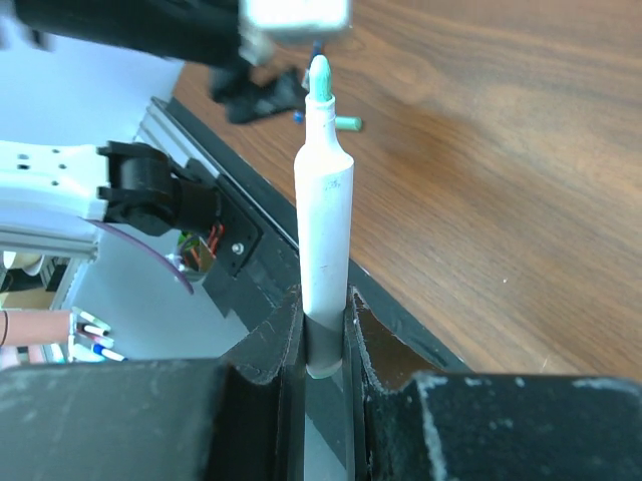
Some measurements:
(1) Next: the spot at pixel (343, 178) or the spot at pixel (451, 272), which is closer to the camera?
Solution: The spot at pixel (343, 178), I think.
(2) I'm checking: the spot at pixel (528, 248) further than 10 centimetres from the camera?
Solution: yes
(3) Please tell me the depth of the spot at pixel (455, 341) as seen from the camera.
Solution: It's roughly 31.5 centimetres from the lens.
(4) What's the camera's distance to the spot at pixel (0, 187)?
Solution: The depth is 33.8 centimetres.
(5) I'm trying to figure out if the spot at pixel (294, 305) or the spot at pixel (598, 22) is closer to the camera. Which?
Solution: The nearer one is the spot at pixel (294, 305).
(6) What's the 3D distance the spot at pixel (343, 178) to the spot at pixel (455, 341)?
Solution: Roughly 26.3 centimetres in a straight line.
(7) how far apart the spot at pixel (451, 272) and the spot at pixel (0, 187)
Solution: approx 39.3 centimetres
